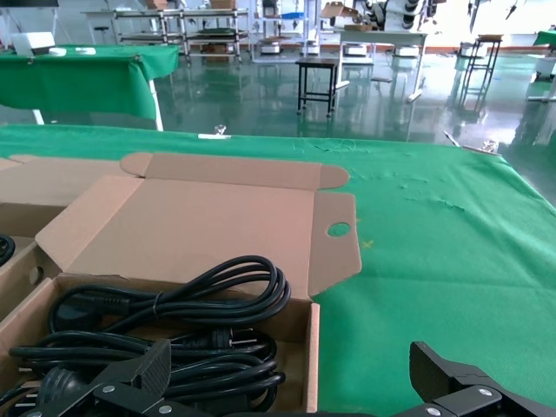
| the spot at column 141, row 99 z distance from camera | 198.6 centimetres. |
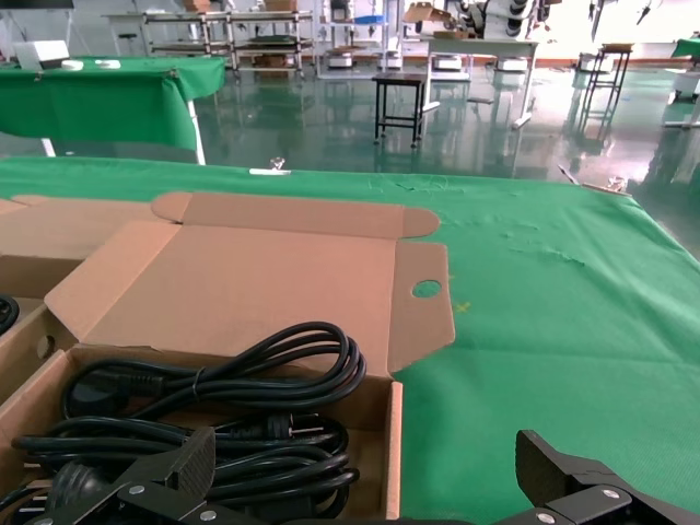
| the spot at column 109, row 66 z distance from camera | 213.1 centimetres. |
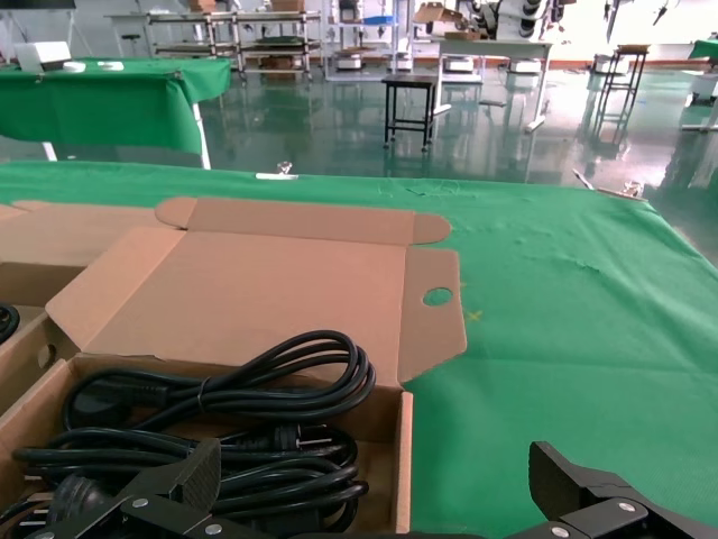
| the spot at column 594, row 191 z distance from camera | 67.5 centimetres. |
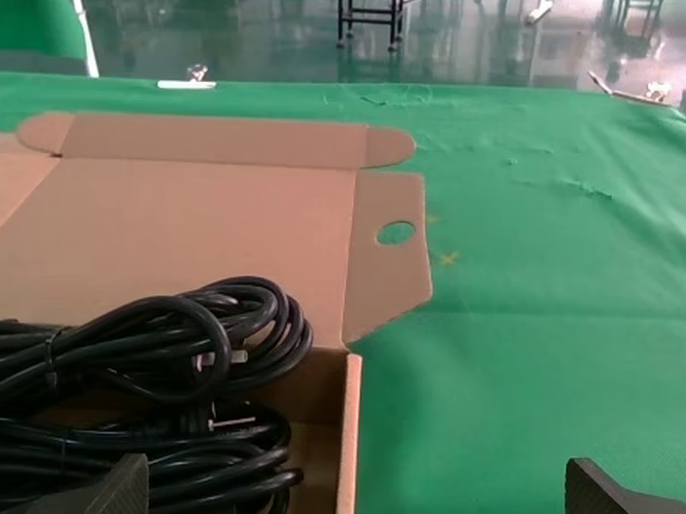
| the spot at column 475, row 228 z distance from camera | 47.5 centimetres. |
